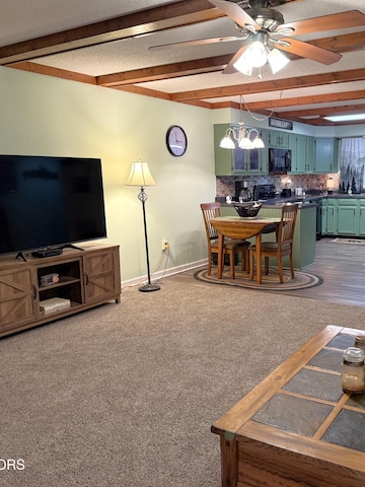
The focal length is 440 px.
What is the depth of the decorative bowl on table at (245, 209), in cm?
560.5
